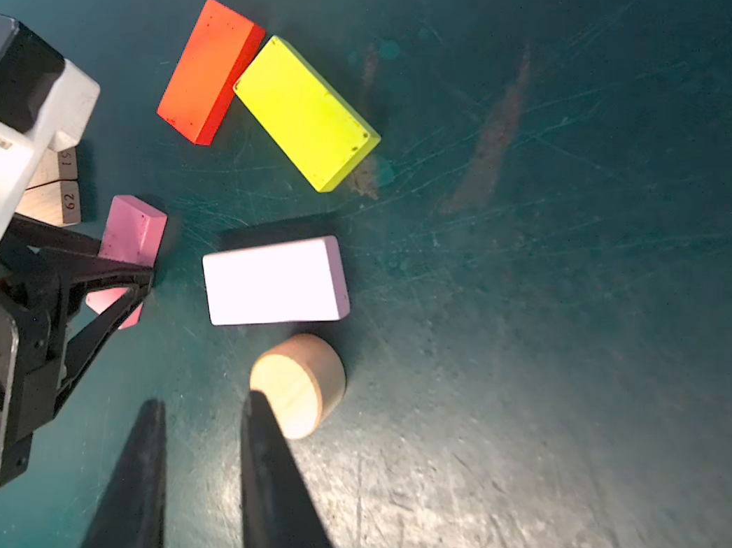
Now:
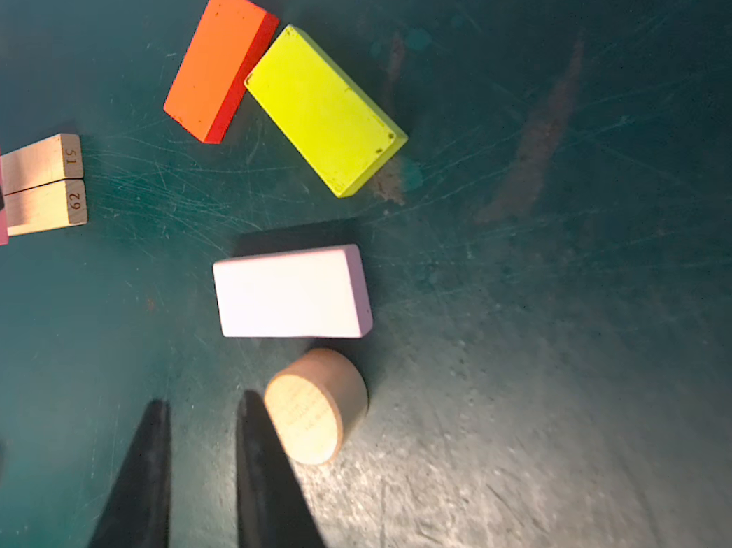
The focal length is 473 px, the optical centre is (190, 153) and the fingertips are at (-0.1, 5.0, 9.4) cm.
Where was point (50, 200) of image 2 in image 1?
[45, 201]
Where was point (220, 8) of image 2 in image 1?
[212, 19]
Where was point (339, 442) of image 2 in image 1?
[318, 420]
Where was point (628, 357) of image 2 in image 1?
[571, 330]
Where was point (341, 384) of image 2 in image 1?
[321, 363]
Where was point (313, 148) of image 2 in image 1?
[296, 148]
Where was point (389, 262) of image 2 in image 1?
[364, 252]
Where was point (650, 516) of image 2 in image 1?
[592, 471]
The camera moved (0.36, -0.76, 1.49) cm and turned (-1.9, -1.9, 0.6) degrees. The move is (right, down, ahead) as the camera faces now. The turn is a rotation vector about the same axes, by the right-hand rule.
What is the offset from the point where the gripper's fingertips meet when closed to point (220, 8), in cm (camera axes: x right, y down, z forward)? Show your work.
In image 1: (212, 19)
Lens distortion: small
Corrected for the turn = (212, 19) rotated by (1.9, 1.9, -0.6) degrees = (227, 1)
Shift in x = 227 - 220 = 7 px, too small to triangulate
Depth ~ 20.6 cm
Right of the camera ~ 1.3 cm
Down from the camera ~ -5.9 cm
Offset = (right, down, depth) - fingertips = (1.3, -5.9, 20.6) - (-0.1, 5.0, 9.4) = (1.4, -10.9, 11.2) cm
If I closed now, would that point be between the fingertips? no
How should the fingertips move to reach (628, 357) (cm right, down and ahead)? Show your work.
In image 1: (571, 330)
Lens distortion: small
Corrected for the turn = (571, 330) rotated by (1.9, 1.9, -0.6) degrees = (595, 313)
Shift in y = 313 - 357 = -44 px
Pixels from centre = 313 - 153 = 160 px
Depth = (focal length * move down - pixels from centre * move ahead) / shift = (473 * (-0.76) - 160 * 1.49) / (-44) = (-359.48 - 238.4) / (-44) = -597.88 / (-44) = 13.6 cm
Right of the camera ~ 12.6 cm
Down from the camera ~ 5.6 cm
Offset = (right, down, depth) - fingertips = (12.6, 5.6, 13.6) - (-0.1, 5.0, 9.4) = (12.7, 0.6, 4.2) cm
If I closed now, would that point be between the fingertips? no
